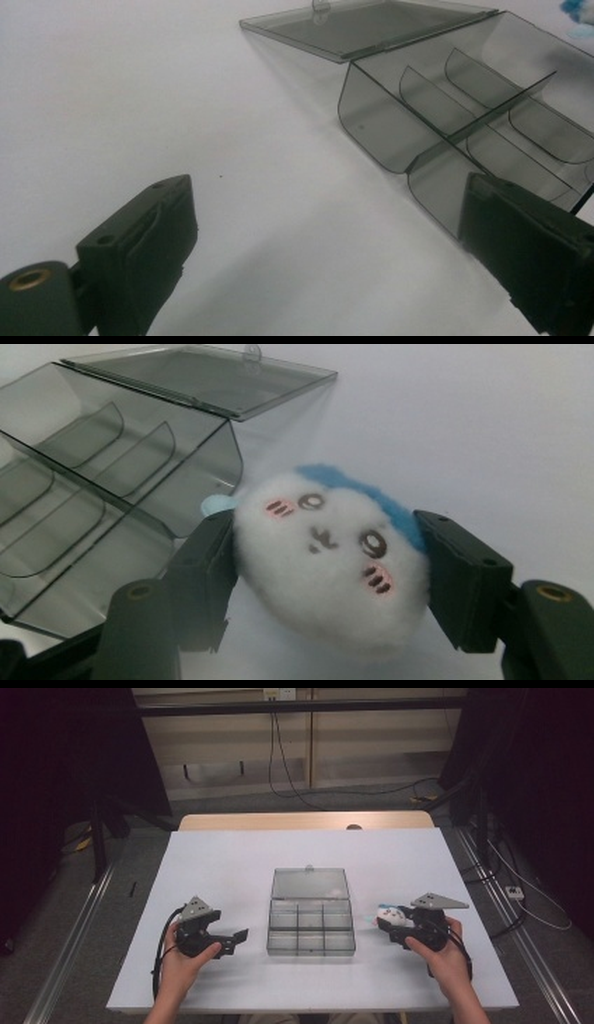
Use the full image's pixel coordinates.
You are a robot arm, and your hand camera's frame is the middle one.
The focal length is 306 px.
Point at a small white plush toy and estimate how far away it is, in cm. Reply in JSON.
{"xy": [329, 554], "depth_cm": 7.6}
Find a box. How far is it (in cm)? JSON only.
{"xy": [105, 477], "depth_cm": 20.4}
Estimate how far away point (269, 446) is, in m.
0.21
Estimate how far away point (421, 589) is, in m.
0.08
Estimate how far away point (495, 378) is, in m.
0.23
